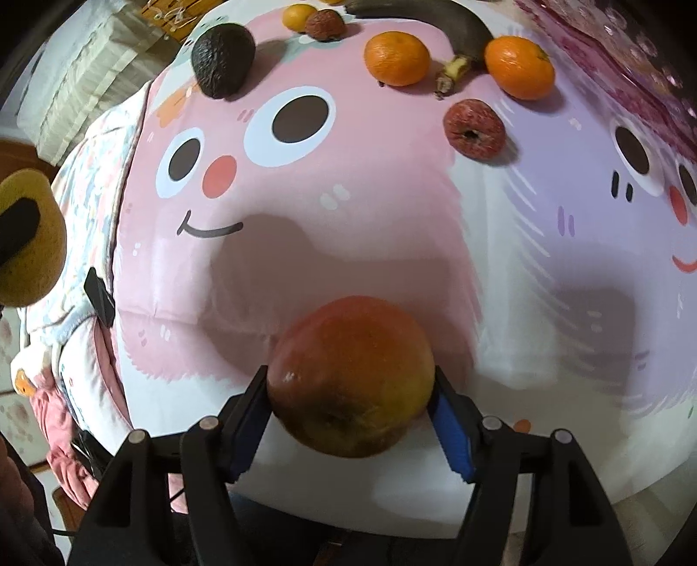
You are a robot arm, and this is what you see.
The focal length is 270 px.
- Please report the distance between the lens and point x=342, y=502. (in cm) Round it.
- 14 centimeters, roughly.
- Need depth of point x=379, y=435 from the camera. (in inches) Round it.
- Approximately 3 inches.
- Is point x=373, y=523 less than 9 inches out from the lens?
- Yes.
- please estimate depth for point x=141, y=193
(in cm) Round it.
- Close to 19 centimeters.
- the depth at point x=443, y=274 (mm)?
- Depth: 124 millimeters.
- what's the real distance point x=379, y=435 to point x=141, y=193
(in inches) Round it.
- Roughly 11 inches in a straight line.
